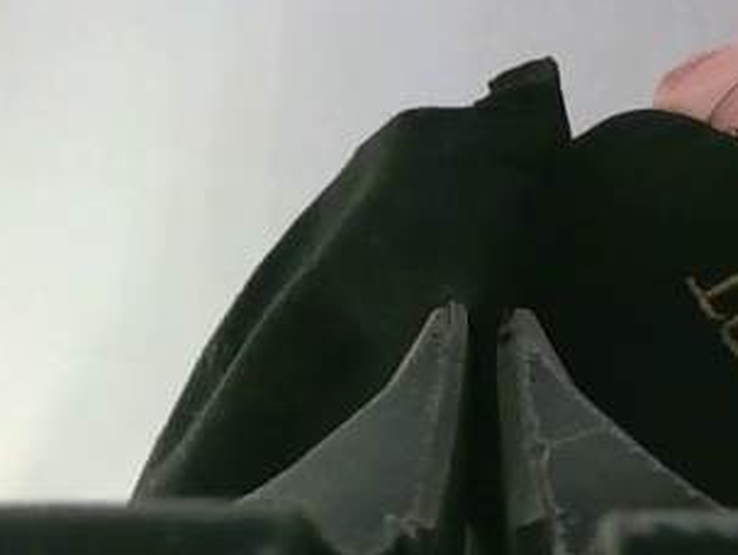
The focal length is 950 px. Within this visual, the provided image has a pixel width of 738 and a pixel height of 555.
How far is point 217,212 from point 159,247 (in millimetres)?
69

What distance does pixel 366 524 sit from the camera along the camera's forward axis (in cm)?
7.2

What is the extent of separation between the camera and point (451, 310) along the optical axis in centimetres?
13.9

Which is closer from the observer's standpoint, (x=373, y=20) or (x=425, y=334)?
(x=425, y=334)

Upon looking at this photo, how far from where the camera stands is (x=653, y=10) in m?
0.781

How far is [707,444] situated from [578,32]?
70.6cm

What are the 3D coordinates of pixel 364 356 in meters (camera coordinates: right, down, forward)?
(0.000, 0.013, 0.164)

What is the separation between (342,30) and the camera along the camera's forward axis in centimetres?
85.5

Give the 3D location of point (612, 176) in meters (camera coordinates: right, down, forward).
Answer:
(0.045, -0.019, 0.172)

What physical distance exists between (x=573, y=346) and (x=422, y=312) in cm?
2.6

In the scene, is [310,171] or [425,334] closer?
[425,334]

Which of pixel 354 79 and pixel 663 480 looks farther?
pixel 354 79

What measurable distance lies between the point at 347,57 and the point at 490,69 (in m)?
0.131

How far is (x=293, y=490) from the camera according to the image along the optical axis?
3.23 inches

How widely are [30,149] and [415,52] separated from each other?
0.389 m

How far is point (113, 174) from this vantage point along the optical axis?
0.937m

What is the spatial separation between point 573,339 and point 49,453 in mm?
950

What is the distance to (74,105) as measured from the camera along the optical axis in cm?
93.3

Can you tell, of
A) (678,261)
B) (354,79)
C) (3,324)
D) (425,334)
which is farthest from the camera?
(3,324)

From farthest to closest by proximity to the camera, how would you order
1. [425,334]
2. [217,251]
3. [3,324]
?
[3,324] > [217,251] > [425,334]

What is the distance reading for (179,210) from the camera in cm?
92.9

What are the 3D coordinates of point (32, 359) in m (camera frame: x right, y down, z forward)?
(-0.332, 0.080, 1.005)

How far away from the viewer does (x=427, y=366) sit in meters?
0.114
